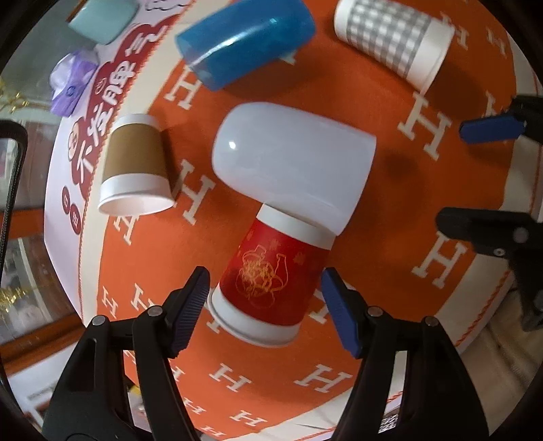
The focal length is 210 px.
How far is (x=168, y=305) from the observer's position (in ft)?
0.27

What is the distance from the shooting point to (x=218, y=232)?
0.18 meters

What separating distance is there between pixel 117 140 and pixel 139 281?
176 millimetres

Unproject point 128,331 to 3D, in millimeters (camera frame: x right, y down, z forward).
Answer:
(-60, 50, 65)

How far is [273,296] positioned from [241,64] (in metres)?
0.17

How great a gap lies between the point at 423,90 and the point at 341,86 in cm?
7.0

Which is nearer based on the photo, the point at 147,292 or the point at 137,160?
the point at 137,160

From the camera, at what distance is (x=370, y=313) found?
74 mm

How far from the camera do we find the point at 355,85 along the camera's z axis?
0.462ft

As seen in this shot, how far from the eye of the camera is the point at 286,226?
11.5cm

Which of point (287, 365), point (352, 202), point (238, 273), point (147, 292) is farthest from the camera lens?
point (147, 292)

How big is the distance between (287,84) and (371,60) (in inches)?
3.34

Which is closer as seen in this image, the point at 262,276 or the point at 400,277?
the point at 262,276

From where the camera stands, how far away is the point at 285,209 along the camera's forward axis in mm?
122

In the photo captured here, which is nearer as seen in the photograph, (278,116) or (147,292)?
(278,116)

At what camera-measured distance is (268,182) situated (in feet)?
0.38

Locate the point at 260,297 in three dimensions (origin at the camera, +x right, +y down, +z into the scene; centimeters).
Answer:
(-0.4, 4.7, 11.2)

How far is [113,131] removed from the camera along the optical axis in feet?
0.47

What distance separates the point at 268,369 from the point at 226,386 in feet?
0.28

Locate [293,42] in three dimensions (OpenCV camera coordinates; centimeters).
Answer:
(2.3, -14.9, 13.4)

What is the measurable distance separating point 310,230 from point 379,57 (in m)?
0.15

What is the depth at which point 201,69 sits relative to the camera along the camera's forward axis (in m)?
0.12

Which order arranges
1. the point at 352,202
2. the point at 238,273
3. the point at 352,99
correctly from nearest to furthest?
the point at 352,202 < the point at 238,273 < the point at 352,99
